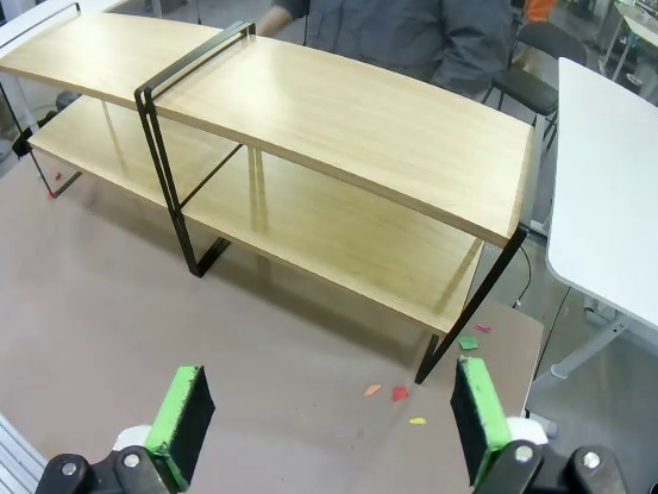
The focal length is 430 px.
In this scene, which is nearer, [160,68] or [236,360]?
[160,68]

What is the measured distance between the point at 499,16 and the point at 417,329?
0.59 metres

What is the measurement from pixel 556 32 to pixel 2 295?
263.9 centimetres

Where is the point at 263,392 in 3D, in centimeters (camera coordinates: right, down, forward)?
(-9.4, 20.9, 59.1)

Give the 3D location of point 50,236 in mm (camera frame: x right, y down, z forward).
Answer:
(-549, -26, 728)

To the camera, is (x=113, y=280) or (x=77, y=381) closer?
(x=77, y=381)

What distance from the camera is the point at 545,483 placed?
0.08 m

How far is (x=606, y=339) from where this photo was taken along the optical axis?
0.90 meters

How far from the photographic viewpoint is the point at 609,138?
1102 millimetres

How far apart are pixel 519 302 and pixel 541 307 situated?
10.7 cm

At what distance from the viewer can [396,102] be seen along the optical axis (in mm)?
459

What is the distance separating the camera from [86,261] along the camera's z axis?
700mm

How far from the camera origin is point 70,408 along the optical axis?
0.54 metres

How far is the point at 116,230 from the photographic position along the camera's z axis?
0.75 m

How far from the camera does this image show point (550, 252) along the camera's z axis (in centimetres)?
79.3

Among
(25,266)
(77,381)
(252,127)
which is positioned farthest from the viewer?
(25,266)

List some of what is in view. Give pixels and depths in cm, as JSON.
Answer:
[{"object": "shelves", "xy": [338, 126], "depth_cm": 42.2}]

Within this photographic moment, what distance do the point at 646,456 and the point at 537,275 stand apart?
0.92 m
